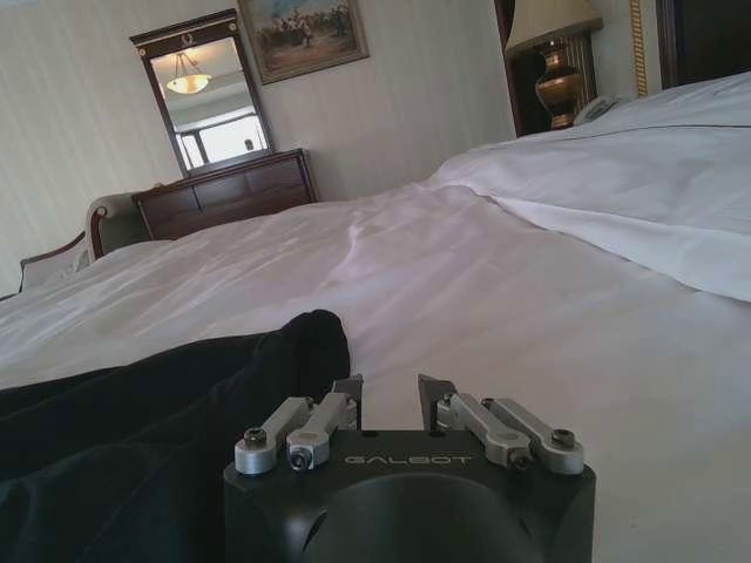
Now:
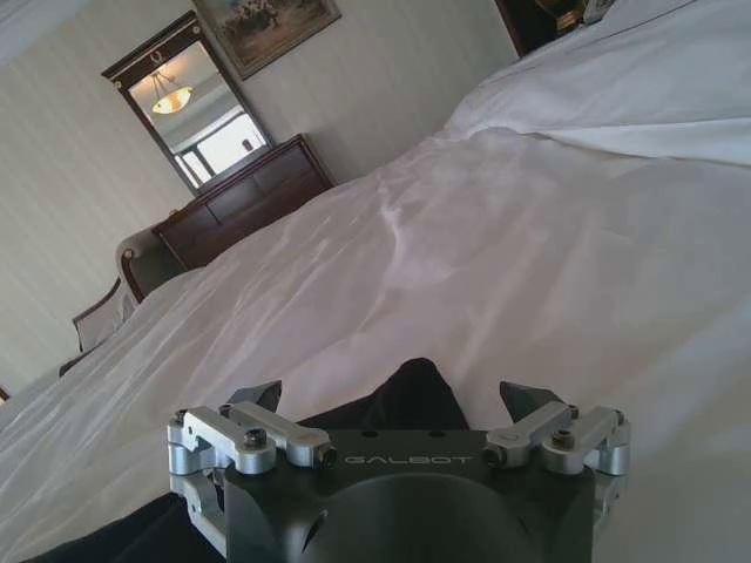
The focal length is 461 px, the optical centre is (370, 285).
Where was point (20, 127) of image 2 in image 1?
[31, 61]
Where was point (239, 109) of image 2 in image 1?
[251, 110]
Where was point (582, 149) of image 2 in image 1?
[514, 216]
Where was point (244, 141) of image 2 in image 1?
[247, 140]
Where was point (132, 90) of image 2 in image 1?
[153, 62]
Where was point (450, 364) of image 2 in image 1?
[353, 323]
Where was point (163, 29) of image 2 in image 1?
[202, 17]
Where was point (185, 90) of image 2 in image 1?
[204, 77]
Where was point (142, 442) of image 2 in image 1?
[89, 347]
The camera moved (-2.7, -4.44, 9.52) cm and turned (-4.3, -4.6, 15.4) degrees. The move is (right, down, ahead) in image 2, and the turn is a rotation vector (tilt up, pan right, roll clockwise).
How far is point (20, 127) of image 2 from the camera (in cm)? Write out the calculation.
In image 1: (31, 61)
Lens distortion: small
With the camera's turn undone = (31, 61) rotated by (4.3, 4.6, -15.4) degrees = (26, 124)
Disparity in x = 26 - 20 = 6 px, too small to triangulate
Depth ≈ 313.8 cm
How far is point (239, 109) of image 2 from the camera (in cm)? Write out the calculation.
In image 1: (251, 110)
Lens distortion: small
With the camera's turn undone = (251, 110) rotated by (4.3, 4.6, -15.4) degrees = (240, 108)
Disparity in x = 240 - 239 = 1 px, too small to triangulate
Depth ≈ 317.9 cm
